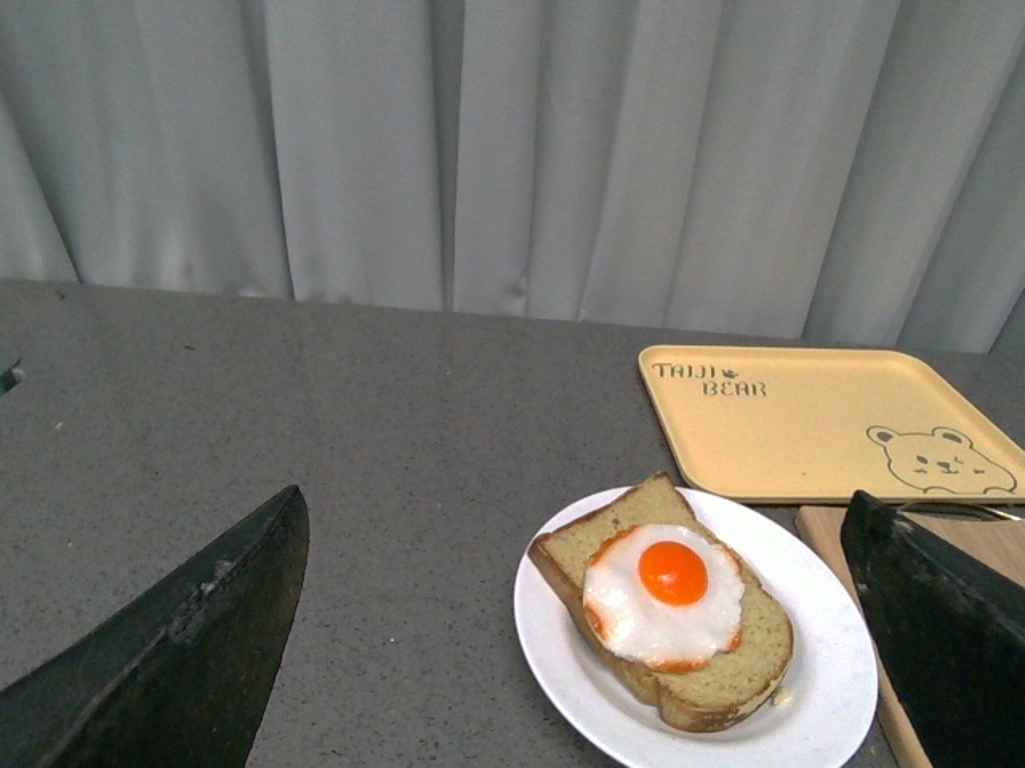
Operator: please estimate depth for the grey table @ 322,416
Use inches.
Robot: 22.0 in
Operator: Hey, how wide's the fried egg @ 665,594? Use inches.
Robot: 3.4 in
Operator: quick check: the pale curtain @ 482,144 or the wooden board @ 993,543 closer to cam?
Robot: the wooden board
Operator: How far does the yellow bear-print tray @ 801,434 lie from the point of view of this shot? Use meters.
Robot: 0.579 m
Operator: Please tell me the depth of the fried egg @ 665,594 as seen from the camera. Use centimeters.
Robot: 33.7 cm
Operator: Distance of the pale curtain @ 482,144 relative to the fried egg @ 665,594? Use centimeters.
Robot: 46.0 cm
